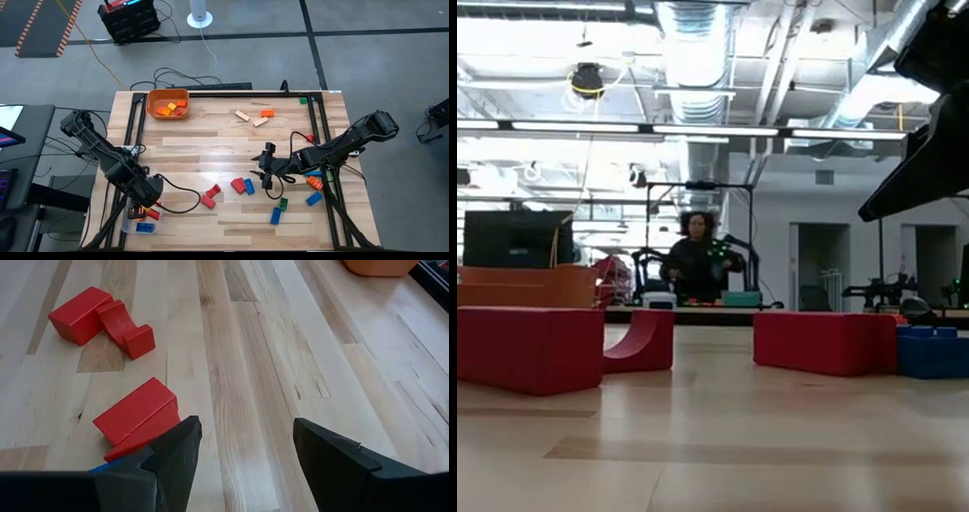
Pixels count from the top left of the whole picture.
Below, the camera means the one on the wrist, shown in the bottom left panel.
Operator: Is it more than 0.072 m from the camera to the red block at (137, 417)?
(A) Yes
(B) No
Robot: (A) Yes
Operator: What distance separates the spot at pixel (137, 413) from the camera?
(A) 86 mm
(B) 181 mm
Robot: (B) 181 mm
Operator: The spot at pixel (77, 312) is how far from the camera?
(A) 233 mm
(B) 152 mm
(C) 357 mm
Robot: (A) 233 mm
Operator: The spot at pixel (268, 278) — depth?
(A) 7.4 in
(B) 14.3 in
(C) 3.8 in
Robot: (B) 14.3 in
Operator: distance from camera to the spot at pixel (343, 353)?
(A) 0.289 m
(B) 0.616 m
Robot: (A) 0.289 m
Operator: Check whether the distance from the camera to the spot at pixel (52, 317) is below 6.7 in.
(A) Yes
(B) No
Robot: (B) No
